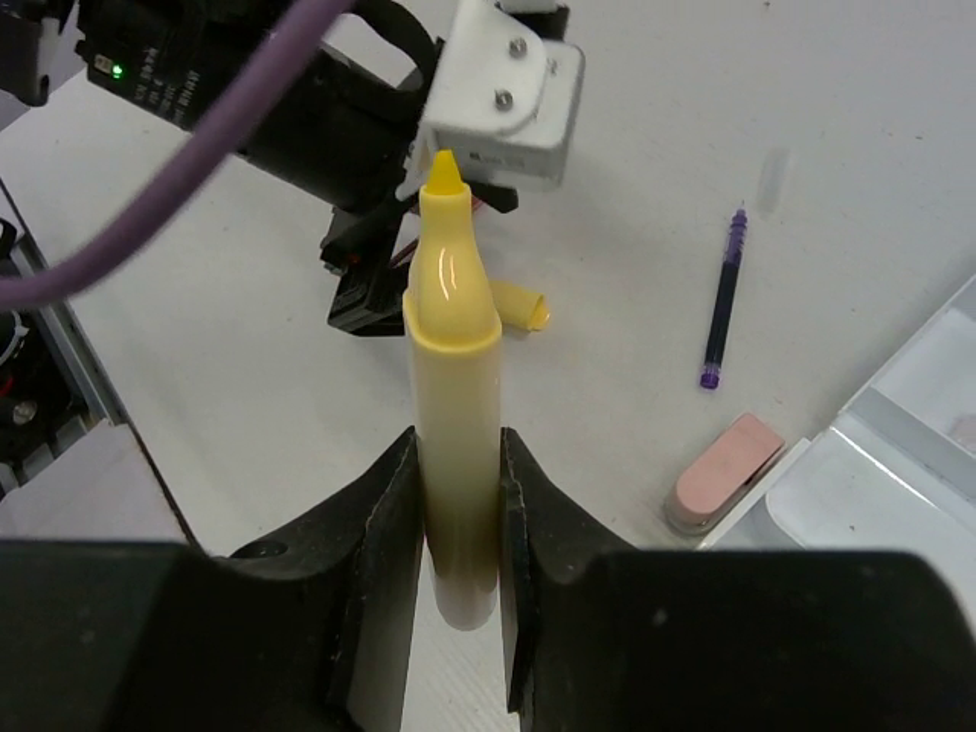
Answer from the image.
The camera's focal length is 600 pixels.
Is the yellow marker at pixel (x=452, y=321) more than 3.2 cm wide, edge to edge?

No

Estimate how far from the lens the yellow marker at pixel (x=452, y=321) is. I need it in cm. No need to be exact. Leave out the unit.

9

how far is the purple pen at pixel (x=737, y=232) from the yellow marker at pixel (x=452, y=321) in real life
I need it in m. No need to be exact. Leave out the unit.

0.32

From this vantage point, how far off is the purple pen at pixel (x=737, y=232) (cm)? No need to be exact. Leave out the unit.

35

